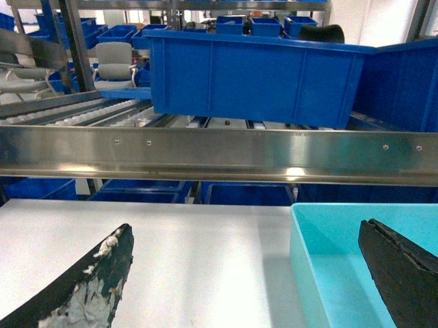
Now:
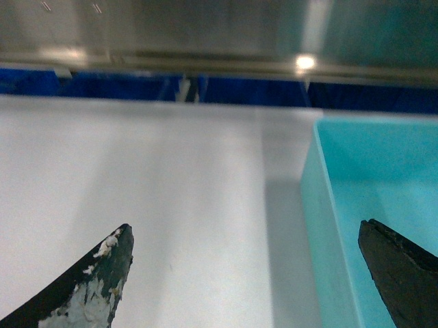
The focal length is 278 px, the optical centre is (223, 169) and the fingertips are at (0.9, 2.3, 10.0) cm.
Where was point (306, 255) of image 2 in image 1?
[300, 310]
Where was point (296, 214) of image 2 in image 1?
[289, 280]
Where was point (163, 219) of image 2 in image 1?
[182, 286]
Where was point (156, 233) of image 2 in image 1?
[177, 296]
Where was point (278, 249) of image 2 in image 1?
[277, 306]
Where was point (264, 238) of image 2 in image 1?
[265, 299]
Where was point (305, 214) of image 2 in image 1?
[296, 278]
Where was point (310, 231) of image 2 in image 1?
[300, 289]
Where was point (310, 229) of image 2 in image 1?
[300, 287]
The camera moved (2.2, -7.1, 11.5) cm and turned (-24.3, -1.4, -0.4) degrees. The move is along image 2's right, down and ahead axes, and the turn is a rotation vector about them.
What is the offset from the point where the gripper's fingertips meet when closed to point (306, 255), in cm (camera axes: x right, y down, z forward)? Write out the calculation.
Same point in image 1: (300, 310)
Lens distortion: small
Without the rotation = (300, 310) rotated by (24.3, 1.4, 0.4) degrees = (298, 183)
Disparity in y = 183 - 255 = -72 px
Pixels from centre = 183 - 169 = 14 px
Depth = (focal length × move down - pixels from centre × move ahead) / disparity = (278 × (-7.1) - 14 × 11.5) / (-72) = (-1973.8 - 161) / (-72) = -2134.8 / (-72) = 29.7 cm
Right of the camera ≈ 9.0 cm
Down from the camera ≈ 9.4 cm
From the fingertips = (right, down, depth) - fingertips = (9.0, 9.4, 29.7) - (0.9, 2.3, 10.0) = (8.1, 7.1, 19.7) cm
Between the fingers? no
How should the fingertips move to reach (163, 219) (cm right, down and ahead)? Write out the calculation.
Same point in image 1: (182, 286)
Lens distortion: small
Without the rotation = (182, 286) rotated by (24.3, 1.4, 0.4) degrees = (192, 161)
Disparity in y = 161 - 219 = -58 px
Pixels from centre = 161 - 169 = -8 px
Depth = (focal length × move down - pixels from centre × move ahead) / disparity = (278 × (-7.1) - (-8) × 11.5) / (-58) = (-1973.8 - (-92)) / (-58) = -1881.8 / (-58) = 32.4 cm
Right of the camera = (x - centre x) × depth / focal length = (163 - 223) × 32.4 / 278 = -7.0 cm
Down from the camera = (y - centre y) × depth / focal length = (219 - 169) × 32.4 / 278 = 5.8 cm
From the fingertips = (right, down, depth) - fingertips = (-7.0, 5.8, 32.4) - (0.9, 2.3, 10.0) = (-7.9, 3.5, 22.4) cm
Between the fingers? no
